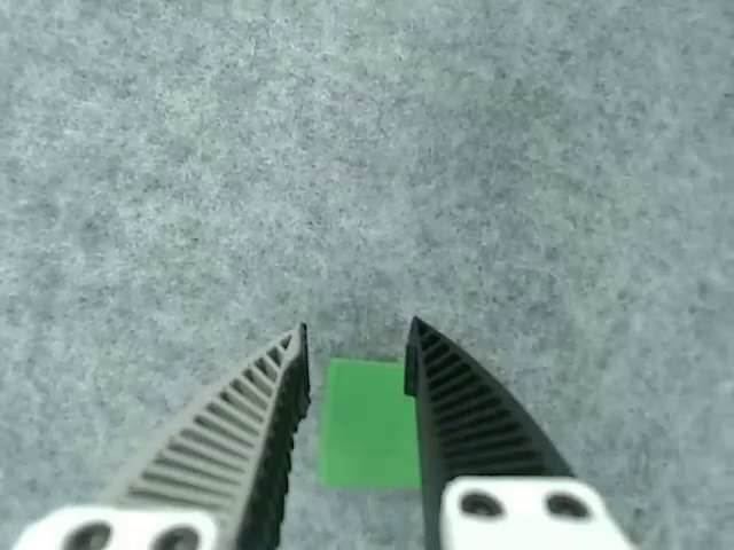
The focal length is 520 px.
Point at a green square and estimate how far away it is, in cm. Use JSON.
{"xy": [369, 423], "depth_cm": 15.1}
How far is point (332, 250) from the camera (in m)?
0.162
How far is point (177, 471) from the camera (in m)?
0.083
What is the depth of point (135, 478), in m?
0.080
